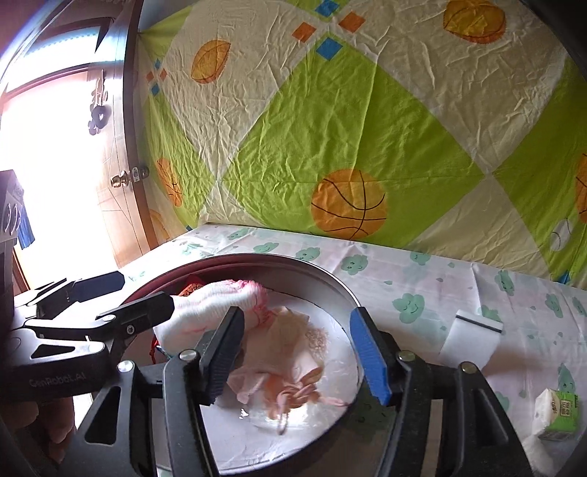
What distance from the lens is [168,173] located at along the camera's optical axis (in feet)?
1.941

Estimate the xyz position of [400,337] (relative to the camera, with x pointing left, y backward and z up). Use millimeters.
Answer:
(-117, -221, -94)

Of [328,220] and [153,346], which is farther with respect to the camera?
[328,220]

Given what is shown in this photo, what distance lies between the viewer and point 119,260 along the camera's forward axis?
1.096 meters

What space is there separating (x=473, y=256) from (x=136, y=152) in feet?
3.346

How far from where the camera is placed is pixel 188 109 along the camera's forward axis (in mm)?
447

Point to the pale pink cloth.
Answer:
(279, 363)

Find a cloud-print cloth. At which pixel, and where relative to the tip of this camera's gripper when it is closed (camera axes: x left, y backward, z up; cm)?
(422, 279), offset (-19.6, -18.2, -0.5)

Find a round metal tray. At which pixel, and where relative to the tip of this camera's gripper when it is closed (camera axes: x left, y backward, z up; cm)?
[330,279], offset (-3.4, -9.9, 0.9)

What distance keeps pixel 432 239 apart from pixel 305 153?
27.9 centimetres

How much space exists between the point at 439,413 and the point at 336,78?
1.492 ft

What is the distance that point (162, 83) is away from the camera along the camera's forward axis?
443 mm

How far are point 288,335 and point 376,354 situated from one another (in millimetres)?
102

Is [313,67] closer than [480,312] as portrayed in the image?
No

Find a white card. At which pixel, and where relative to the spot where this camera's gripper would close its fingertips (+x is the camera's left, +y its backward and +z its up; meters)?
[473, 341], offset (-0.159, -0.014, -0.044)

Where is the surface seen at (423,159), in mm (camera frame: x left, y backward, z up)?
(-197, -286, 144)

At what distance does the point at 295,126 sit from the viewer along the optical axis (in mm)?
358

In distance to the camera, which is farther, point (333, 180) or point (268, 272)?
point (333, 180)

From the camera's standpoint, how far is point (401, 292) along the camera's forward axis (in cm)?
29.1

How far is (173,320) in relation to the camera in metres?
0.165

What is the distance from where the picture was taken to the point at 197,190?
56.2 centimetres

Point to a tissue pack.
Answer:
(558, 407)
